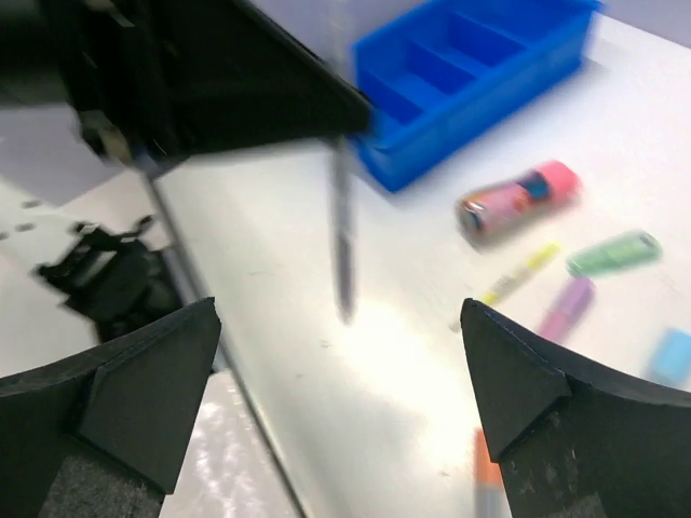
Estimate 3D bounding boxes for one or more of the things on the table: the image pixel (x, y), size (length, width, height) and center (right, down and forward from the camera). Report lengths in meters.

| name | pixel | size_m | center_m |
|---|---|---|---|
| bottle with pink cap | [488, 210] | [0.130, 0.041, 0.044] | [0.184, -0.058, 0.448] |

